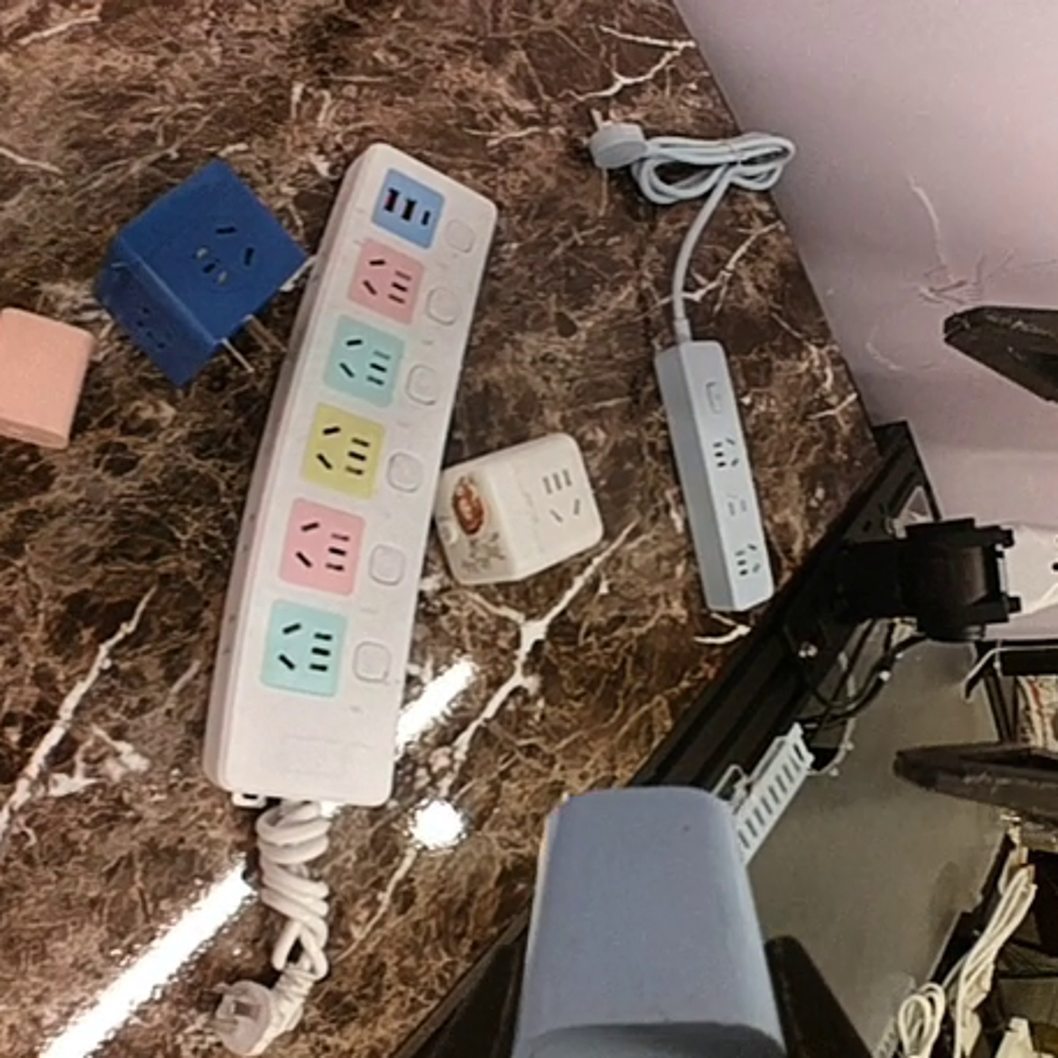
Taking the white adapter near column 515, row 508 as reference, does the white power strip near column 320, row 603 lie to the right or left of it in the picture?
Left.

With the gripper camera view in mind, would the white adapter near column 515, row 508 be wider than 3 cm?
Yes.

